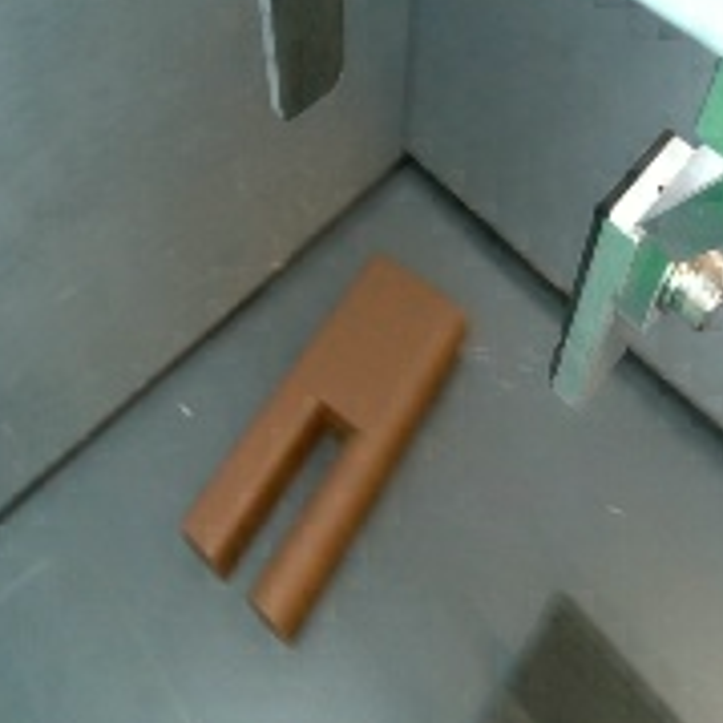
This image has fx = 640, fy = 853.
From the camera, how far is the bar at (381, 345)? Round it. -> 32 cm
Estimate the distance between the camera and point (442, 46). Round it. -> 39 cm
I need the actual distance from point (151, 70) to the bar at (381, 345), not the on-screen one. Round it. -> 16 cm
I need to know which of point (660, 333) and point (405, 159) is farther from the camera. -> Point (405, 159)
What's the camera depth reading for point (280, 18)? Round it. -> 16 cm
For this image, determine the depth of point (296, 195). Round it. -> 37 cm
